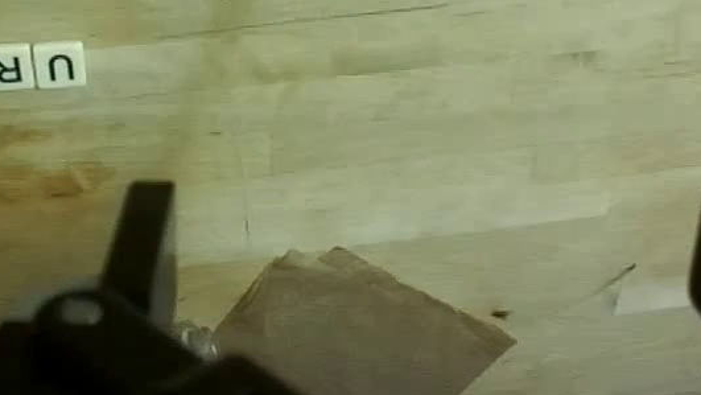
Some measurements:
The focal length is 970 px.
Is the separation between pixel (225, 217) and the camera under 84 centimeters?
Yes
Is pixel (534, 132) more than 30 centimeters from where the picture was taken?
Yes
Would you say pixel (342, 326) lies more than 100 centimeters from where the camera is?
No
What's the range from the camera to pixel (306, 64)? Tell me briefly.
Relative to the camera, pixel (306, 64) sits at a depth of 38.7 centimeters.
